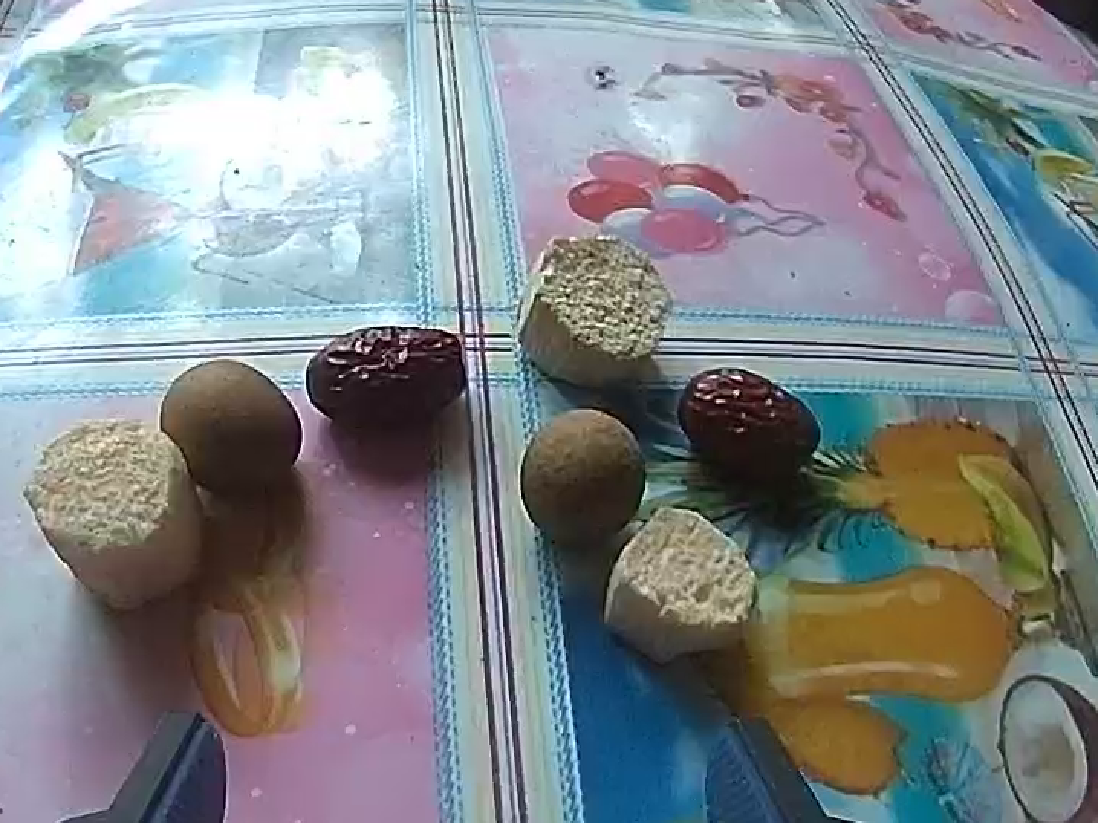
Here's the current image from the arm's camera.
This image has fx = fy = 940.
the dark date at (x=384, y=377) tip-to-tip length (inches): 1
